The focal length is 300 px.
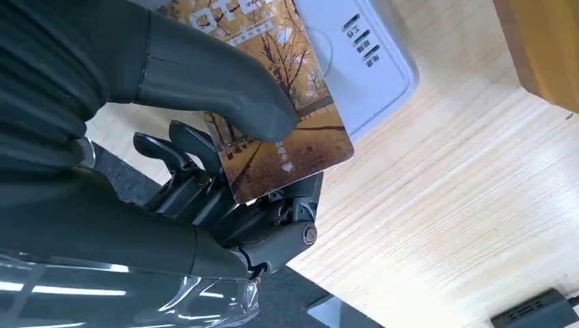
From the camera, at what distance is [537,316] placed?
0.940ft

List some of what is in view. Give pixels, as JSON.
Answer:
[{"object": "pale sensor", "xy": [362, 61]}, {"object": "autumn-print card", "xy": [307, 147]}]

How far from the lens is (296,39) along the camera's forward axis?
12.0cm
